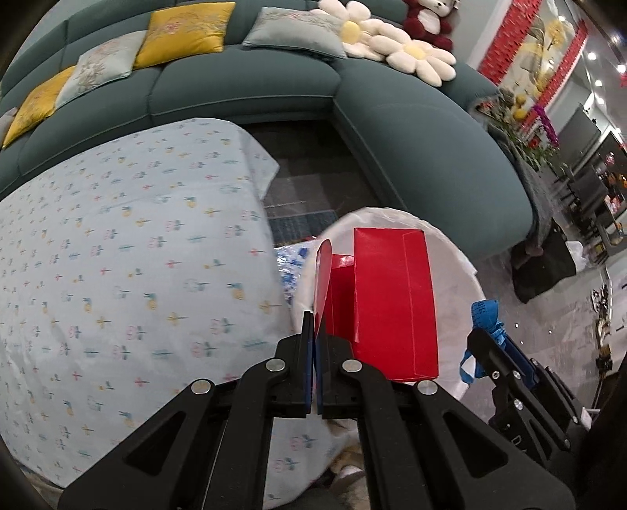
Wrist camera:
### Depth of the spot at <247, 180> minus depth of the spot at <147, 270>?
0.088 metres.

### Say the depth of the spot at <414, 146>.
0.544 metres.

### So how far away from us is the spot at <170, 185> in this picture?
0.280 metres.

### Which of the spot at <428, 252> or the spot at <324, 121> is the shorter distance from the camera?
The spot at <428, 252>.

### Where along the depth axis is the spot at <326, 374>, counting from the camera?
0.079 metres.

